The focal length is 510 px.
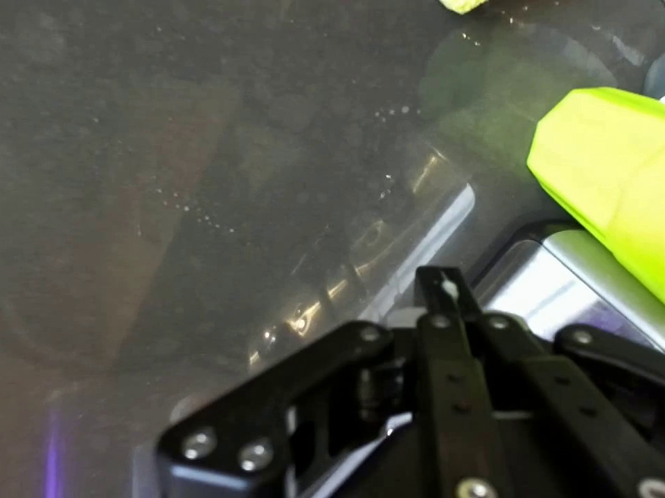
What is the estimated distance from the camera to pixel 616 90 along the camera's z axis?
0.899ft

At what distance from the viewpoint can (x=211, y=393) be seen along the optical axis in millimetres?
326

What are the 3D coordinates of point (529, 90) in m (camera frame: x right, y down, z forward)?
(0.109, -0.088, 0.277)

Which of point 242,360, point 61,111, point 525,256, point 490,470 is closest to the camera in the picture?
point 490,470

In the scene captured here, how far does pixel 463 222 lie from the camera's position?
0.31 meters

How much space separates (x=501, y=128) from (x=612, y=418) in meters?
0.23

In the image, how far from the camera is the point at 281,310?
305 millimetres

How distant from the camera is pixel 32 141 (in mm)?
207

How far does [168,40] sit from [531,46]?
0.591 ft

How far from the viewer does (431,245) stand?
31.5 cm

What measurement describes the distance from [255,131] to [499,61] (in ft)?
0.43

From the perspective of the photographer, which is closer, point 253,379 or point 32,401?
point 253,379

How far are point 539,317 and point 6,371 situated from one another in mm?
277

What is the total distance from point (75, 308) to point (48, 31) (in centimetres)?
13.1

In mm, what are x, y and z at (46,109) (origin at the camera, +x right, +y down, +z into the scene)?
(-111, -54, 203)

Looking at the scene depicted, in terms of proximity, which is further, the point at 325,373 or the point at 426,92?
the point at 426,92

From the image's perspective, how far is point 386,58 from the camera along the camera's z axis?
0.24 m

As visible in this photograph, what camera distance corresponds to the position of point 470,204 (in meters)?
0.31

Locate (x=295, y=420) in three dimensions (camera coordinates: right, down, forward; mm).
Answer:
(-7, 32, 95)

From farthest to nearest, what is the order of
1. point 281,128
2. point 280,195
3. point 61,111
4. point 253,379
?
1. point 280,195
2. point 281,128
3. point 61,111
4. point 253,379

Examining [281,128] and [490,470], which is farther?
[281,128]

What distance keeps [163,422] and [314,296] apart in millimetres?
127

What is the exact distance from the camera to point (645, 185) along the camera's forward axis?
21.7cm
